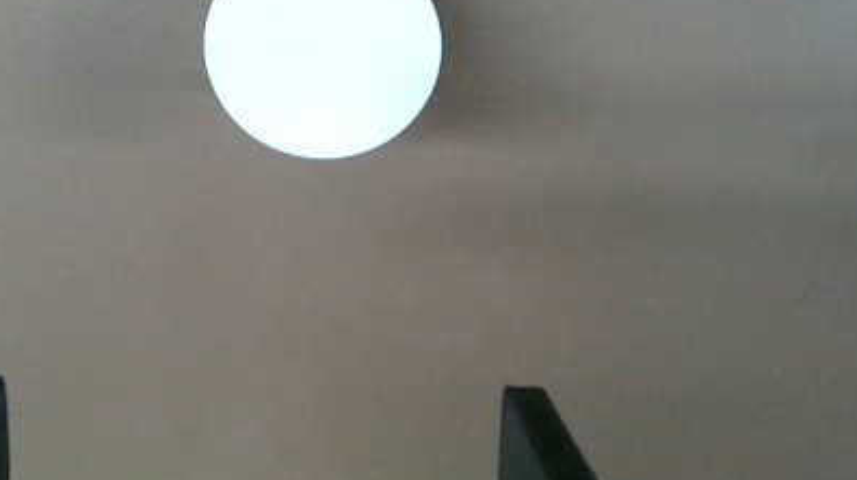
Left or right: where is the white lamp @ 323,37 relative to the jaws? right
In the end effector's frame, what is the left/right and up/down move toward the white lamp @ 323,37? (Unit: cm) Shift 2cm to the right and 8cm up.
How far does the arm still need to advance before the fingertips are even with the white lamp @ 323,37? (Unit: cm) The white lamp @ 323,37 is 26cm ahead.
